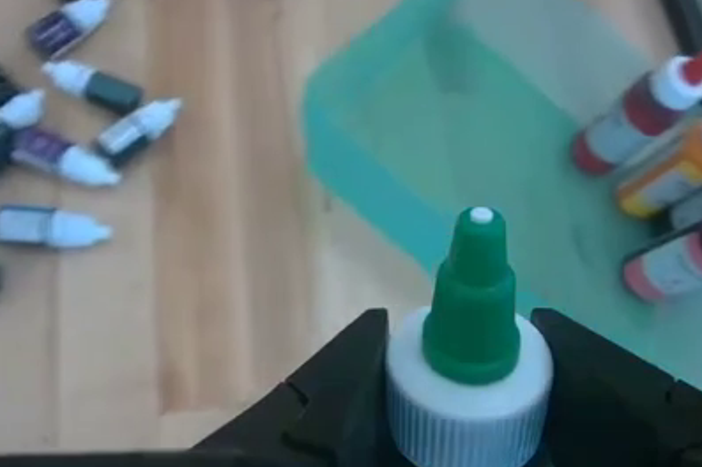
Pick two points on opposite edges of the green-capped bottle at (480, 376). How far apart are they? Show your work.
Physical size ≈ 2.5 cm
Opposite edges: (388, 375), (551, 377)
Size in pixels = √((551 − 388)² + (377 − 375)²) = 163 px
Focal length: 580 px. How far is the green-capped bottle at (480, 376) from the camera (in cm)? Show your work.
Distance = focal length × physical size ÷ size in pixels = 580 × 2.5 ÷ 163 = 8.9 cm
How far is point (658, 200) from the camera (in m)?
0.368
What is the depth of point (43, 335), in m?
0.267
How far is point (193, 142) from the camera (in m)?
0.322
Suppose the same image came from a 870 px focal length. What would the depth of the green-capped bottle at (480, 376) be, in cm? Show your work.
Distance = focal length × physical size ÷ size in pixels = 870 × 2.5 ÷ 163 = 13.3 cm
